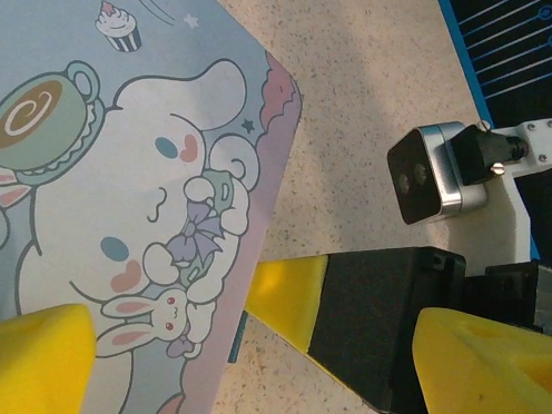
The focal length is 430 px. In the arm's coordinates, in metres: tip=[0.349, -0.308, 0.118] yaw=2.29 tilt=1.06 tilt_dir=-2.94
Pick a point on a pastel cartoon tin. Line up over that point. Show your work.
Pastel cartoon tin: at (57, 71)
Spot straight below the gripper: (171, 332)
Gap right in the image ≈ -0.042 m
Gap up in the image ≈ 0.063 m
Image right, in the arm's axes = (cos(yaw), sin(yaw)) = (cos(2.29), sin(2.29)) = (-0.659, 0.752)
Image up, in the arm's axes = (-sin(yaw), cos(yaw)) = (-0.752, -0.659)
Move = gap right × image right + gap up × image up = -0.042 × (-0.659, 0.752) + 0.063 × (-0.752, -0.659) = (-0.020, -0.073) m
New position = tip + move = (0.349, -0.308) + (-0.020, -0.073) = (0.329, -0.381) m
Length of the move = √((-0.020)² + (-0.073)²) = 0.076 m
Lined up before the move (within 0.02 m)? 0.076 ≥ 0.02, so no
